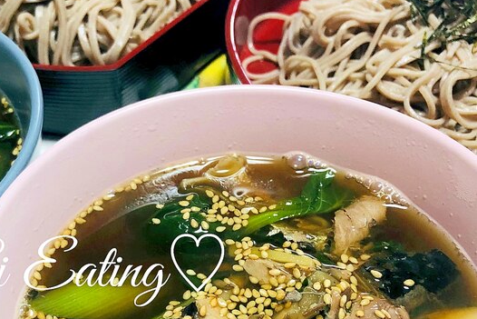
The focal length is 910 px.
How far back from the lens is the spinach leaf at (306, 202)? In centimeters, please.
Approximately 28.6 cm

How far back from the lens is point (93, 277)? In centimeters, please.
Approximately 27.3 cm

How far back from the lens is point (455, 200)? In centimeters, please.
Approximately 26.3 cm

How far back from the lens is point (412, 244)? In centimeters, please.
Approximately 27.4 cm

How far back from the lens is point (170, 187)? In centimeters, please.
Approximately 29.3 cm

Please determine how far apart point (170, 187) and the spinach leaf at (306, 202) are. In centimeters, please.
Approximately 4.3 cm

